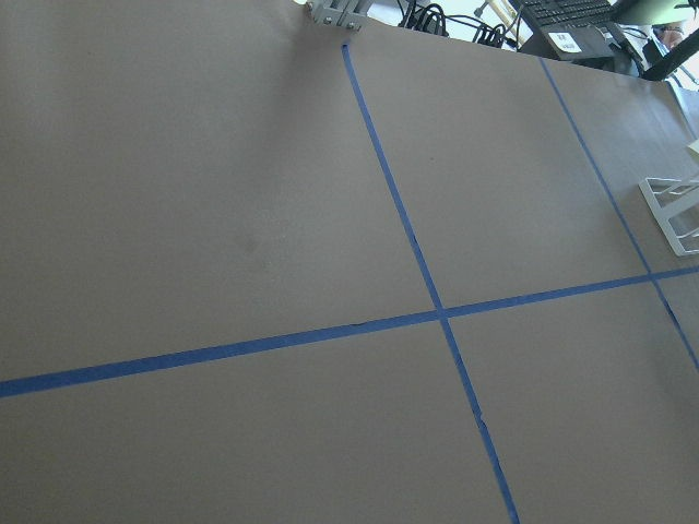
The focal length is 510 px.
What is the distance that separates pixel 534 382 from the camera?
1.696 feet

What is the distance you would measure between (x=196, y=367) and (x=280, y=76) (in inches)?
12.76

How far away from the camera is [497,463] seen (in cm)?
45.3

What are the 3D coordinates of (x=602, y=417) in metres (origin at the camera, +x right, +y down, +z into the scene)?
(0.268, 0.162, 0.539)

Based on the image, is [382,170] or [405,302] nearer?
[405,302]

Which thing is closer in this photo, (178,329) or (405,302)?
(178,329)

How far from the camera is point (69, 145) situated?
0.397 metres

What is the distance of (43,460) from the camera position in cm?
30.4

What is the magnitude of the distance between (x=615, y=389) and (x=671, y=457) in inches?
3.80

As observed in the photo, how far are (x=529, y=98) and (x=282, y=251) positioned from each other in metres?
0.513

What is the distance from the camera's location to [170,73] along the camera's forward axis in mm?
473

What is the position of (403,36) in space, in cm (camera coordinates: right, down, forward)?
(7.1, -30.5, 67.8)

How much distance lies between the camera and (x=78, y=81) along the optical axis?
42.5 centimetres

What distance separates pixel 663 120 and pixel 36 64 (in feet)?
3.359

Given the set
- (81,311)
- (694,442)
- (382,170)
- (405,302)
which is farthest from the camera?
(694,442)

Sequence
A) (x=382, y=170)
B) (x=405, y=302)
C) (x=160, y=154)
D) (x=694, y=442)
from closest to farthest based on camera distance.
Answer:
1. (x=160, y=154)
2. (x=405, y=302)
3. (x=382, y=170)
4. (x=694, y=442)

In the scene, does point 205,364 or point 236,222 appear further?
point 236,222

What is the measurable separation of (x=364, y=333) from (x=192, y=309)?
0.486ft

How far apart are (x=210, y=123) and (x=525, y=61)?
0.566 meters

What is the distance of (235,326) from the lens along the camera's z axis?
396 mm

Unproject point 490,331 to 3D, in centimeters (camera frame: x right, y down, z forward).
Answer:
(14.4, 6.8, 52.0)

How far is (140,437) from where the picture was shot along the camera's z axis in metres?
0.333

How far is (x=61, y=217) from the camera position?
37.0 cm
